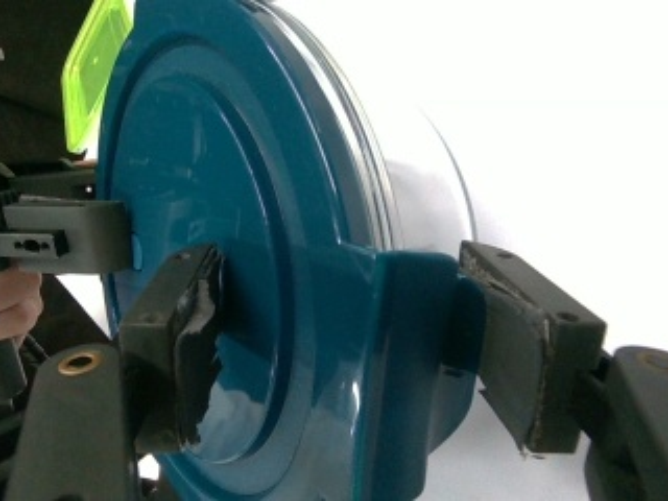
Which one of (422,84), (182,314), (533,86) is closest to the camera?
(182,314)

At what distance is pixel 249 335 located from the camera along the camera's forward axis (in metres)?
0.09

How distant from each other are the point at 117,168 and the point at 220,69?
0.287 feet

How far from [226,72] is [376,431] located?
0.07 m

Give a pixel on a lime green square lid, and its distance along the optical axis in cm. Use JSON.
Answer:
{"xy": [92, 72], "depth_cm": 37.7}

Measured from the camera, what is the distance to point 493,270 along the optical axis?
86 mm

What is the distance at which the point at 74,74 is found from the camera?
400 millimetres

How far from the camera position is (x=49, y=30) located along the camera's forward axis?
99.6 cm

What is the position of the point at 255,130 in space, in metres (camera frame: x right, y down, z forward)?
(-0.015, -0.022, 0.084)

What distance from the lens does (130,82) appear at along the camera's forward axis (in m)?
0.14

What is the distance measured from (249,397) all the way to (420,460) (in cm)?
3.8

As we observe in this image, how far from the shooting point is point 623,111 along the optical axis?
0.462 feet

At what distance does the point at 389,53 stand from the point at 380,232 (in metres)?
0.16

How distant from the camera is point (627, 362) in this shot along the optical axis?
2.55 inches

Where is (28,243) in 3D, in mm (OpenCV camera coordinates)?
(-98, -2, 138)

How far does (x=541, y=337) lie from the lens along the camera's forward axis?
0.07 metres

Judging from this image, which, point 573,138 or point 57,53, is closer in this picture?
point 573,138

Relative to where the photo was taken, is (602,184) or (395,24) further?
(395,24)
